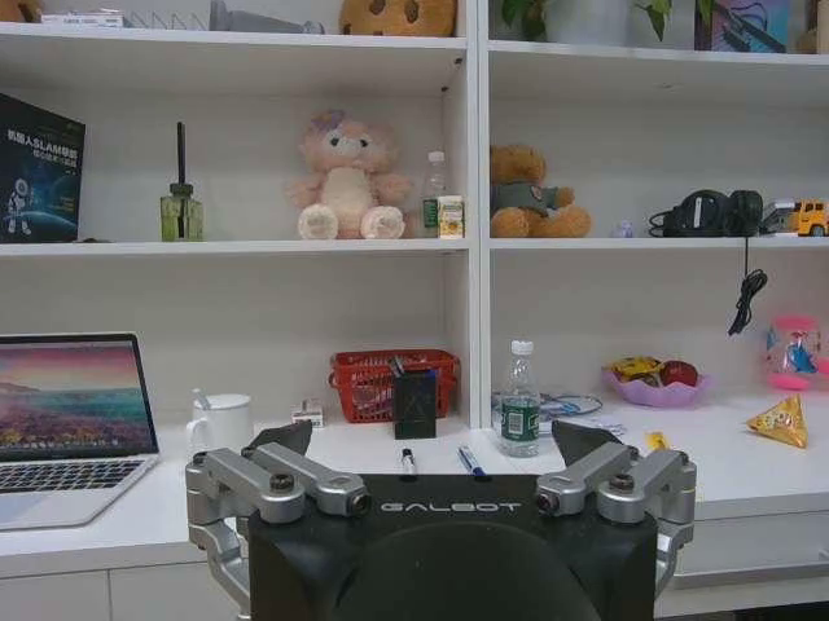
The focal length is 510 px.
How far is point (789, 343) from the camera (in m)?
1.167
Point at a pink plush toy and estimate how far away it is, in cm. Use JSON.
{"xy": [346, 199], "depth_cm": 96.6}
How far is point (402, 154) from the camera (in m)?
1.111
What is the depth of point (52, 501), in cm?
63.1
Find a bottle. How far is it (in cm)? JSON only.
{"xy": [520, 400], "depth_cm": 77.3}
